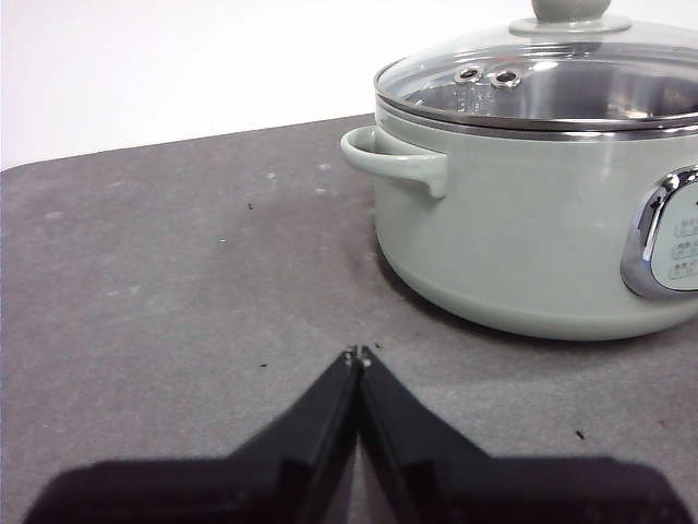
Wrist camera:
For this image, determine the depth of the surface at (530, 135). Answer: 23.1 cm.
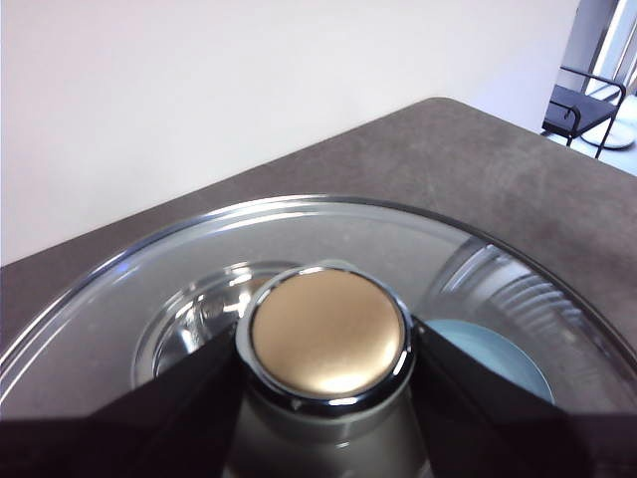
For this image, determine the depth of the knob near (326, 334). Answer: 9.8 cm.
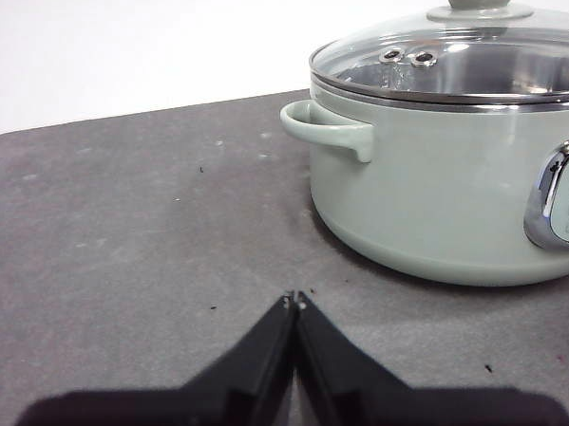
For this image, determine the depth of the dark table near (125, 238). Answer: 40.6 cm.
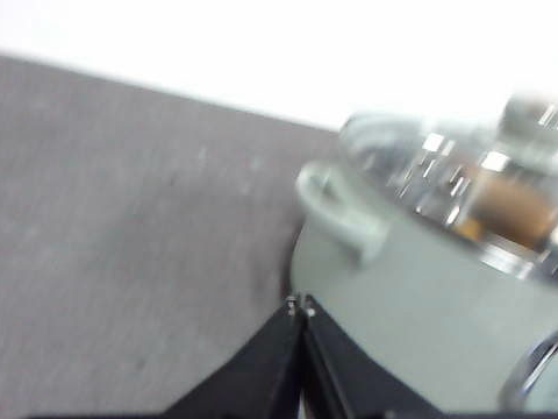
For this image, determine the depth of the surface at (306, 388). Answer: 11.0 cm.
